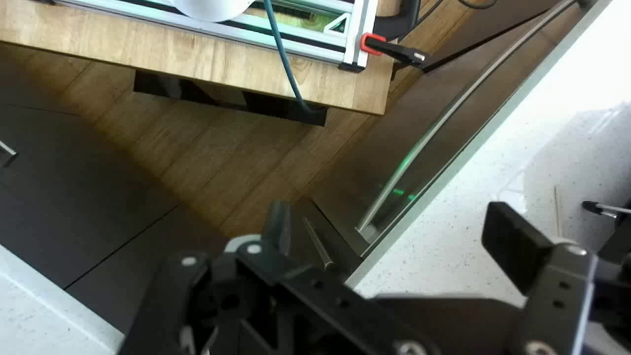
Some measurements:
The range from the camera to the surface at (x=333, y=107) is 63.9 centimetres.
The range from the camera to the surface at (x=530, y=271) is 12.7 centimetres.
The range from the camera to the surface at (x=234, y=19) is 58.4 centimetres.
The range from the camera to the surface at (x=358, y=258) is 53.0 centimetres.
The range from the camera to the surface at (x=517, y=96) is 48.8 centimetres.
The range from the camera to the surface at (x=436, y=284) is 48.2 centimetres.
